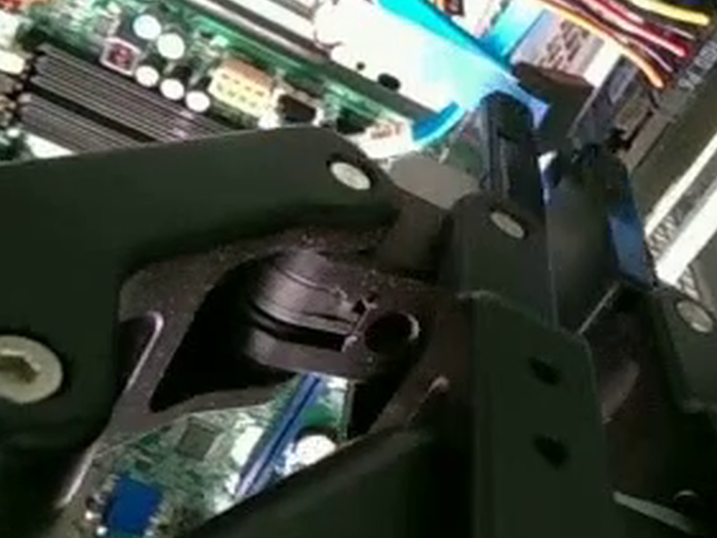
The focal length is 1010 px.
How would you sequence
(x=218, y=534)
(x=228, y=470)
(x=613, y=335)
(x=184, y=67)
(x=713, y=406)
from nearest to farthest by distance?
(x=218, y=534) < (x=713, y=406) < (x=613, y=335) < (x=184, y=67) < (x=228, y=470)

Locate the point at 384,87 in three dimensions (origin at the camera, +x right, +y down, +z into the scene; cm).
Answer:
(1.0, -6.5, 36.1)

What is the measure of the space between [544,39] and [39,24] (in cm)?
18.4

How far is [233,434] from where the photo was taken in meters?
0.453

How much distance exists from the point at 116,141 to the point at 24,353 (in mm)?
304

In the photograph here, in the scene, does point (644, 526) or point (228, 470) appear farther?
point (228, 470)

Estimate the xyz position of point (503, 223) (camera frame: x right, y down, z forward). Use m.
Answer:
(0.018, -0.006, 0.121)

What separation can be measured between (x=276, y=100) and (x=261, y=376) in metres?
0.252

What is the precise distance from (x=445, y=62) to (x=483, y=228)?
2.12 inches

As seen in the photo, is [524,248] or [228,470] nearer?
[524,248]

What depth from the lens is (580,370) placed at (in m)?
0.095

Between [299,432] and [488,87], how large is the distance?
301 mm

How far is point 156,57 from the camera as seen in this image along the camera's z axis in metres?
0.351

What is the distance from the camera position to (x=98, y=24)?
13.73 inches

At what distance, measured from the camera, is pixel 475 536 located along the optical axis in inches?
2.84

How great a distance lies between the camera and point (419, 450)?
0.087m

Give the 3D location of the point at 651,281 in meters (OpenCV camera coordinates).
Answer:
(0.038, 0.002, 0.128)

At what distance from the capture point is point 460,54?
163 mm

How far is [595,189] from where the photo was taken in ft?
0.474

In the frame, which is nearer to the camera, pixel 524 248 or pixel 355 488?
pixel 355 488

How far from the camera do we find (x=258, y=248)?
3.91 inches

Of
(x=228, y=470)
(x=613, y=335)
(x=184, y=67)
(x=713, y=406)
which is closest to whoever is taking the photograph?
(x=713, y=406)

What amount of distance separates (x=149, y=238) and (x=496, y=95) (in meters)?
0.084
